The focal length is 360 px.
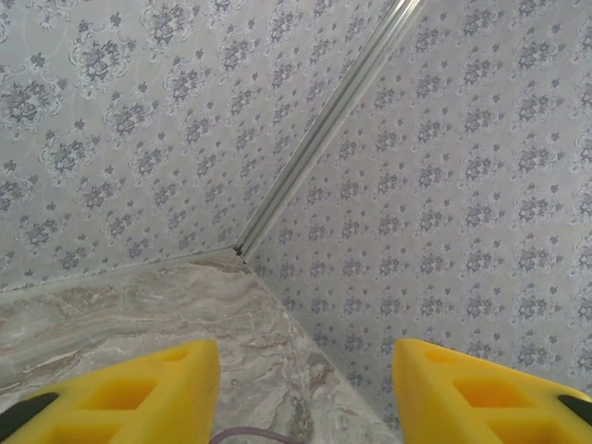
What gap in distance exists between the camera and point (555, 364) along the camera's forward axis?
2.056ft

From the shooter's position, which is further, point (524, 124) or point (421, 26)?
point (421, 26)

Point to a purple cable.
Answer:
(248, 430)

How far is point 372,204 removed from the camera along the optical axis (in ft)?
2.56

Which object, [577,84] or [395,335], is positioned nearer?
[577,84]

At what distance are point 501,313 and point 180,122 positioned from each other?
64.6 cm

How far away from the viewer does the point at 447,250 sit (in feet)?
2.32

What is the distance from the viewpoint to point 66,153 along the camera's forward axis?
445 millimetres

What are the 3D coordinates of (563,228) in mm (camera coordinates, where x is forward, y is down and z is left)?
(604, 11, -443)

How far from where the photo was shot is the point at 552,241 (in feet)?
2.02

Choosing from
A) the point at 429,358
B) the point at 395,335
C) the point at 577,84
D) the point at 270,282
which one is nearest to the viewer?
the point at 429,358

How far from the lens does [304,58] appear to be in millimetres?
628

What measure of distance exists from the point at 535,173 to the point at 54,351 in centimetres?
79.3

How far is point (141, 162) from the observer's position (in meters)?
0.54

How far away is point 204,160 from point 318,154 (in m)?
0.29

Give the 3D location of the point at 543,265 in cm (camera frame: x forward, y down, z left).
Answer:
(62.4, 7.4, -42.2)

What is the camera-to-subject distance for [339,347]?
851 mm

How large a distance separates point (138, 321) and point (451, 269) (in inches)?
22.73
